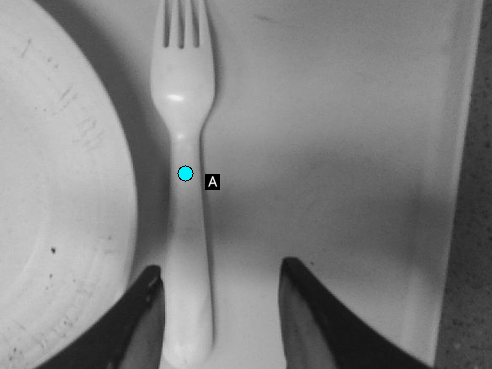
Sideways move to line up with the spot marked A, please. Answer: Left: 18 mm.
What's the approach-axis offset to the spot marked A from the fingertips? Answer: 67 mm.
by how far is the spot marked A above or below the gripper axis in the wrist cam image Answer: Up: 12 mm.
